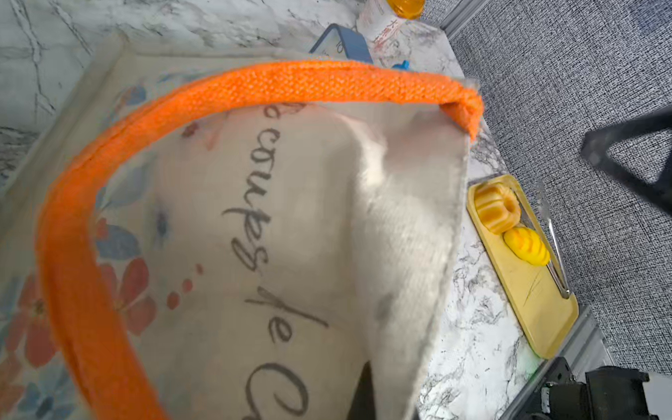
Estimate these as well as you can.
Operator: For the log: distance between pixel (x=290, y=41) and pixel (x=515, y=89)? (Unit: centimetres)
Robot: roughly 54.5 cm
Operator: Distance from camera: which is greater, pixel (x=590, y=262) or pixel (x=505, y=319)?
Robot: pixel (x=590, y=262)
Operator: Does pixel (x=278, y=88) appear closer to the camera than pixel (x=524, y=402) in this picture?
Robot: yes
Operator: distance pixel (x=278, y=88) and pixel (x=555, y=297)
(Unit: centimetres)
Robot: roughly 70.8 cm
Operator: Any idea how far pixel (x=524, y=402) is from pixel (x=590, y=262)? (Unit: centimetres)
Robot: roughly 37.0 cm
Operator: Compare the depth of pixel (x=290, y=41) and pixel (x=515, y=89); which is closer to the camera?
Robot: pixel (x=290, y=41)
